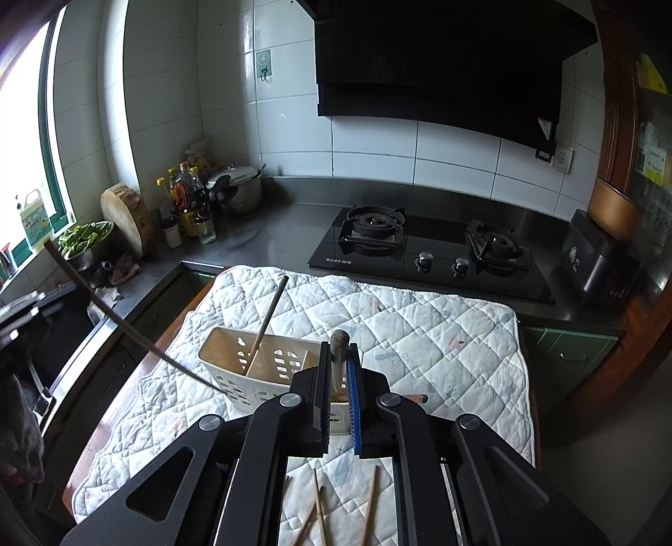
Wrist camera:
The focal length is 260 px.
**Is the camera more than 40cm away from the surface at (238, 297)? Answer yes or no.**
Yes

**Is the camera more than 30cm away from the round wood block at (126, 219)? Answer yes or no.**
Yes

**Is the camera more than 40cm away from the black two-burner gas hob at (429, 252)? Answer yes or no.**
Yes

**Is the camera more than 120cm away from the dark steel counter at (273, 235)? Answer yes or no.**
No

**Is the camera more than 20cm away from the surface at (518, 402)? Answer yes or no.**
Yes

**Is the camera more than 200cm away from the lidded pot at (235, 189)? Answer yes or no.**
No

